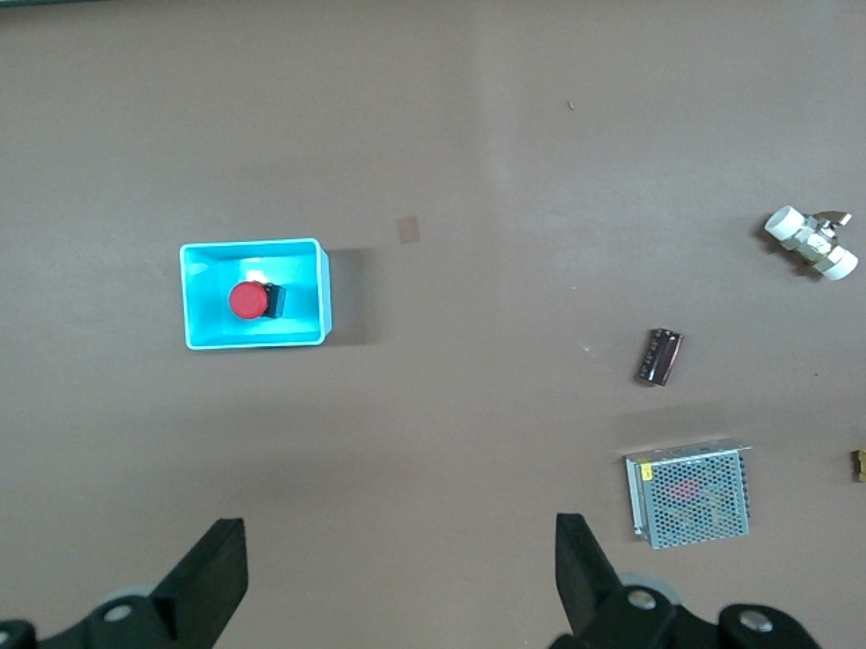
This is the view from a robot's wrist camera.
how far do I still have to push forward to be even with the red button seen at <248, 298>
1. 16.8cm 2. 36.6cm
2
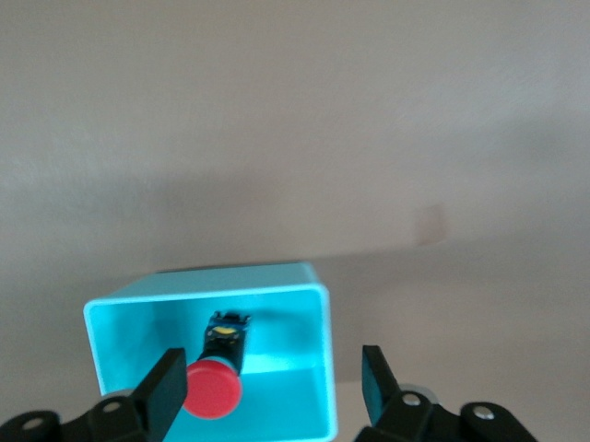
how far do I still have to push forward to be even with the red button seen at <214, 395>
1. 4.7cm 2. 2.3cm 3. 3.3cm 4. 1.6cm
1
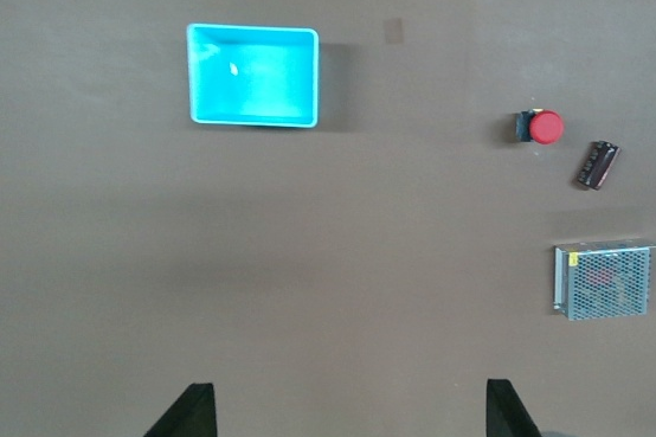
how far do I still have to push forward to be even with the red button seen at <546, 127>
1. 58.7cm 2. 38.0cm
2
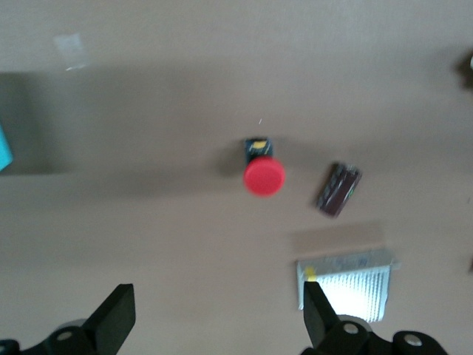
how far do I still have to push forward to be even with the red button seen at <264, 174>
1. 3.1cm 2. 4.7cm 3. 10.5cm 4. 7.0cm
3
